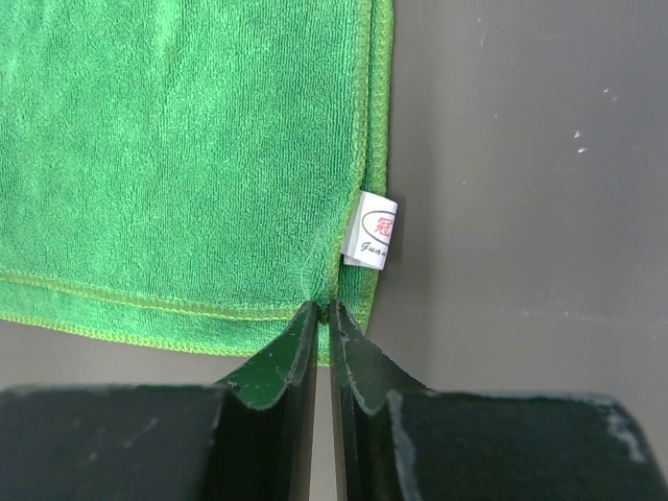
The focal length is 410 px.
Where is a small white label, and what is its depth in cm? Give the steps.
Position in the image: (370, 229)
Endpoints: (361, 265), (378, 196)
Size in the image = sqrt((378 - 361)^2 + (265 - 196)^2) = 71 px
Physical size ≈ 2.6 cm
Depth = focal length * physical size / size in the image = 410 * 2.6 / 71 = 15.0 cm
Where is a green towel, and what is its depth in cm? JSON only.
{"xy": [193, 143], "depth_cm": 16.9}
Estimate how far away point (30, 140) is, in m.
0.20
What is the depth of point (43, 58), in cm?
18.7
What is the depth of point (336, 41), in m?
0.14
